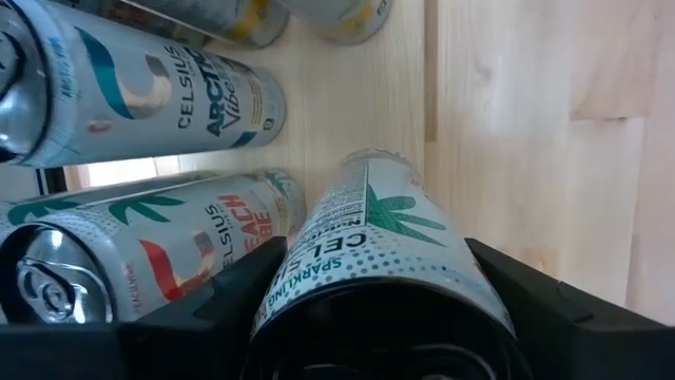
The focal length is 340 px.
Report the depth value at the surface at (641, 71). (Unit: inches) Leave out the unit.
8.5
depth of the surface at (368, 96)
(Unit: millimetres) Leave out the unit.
226
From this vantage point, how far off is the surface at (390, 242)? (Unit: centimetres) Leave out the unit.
6.6
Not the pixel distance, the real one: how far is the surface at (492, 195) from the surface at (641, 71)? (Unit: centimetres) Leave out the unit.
11.9
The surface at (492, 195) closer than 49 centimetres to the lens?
Yes.
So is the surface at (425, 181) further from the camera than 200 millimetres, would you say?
Yes.
